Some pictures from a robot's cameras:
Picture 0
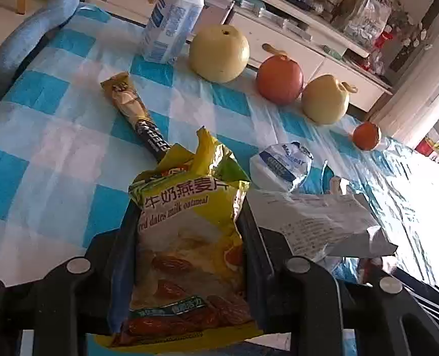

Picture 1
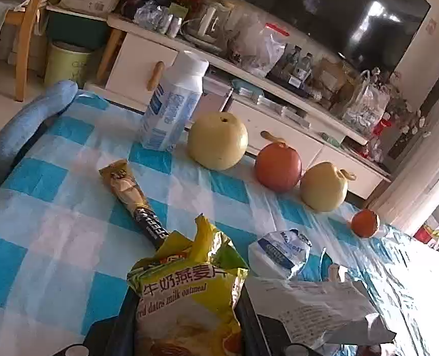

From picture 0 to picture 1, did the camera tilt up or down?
up
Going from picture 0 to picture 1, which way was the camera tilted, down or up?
up
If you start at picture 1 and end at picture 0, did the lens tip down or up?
down
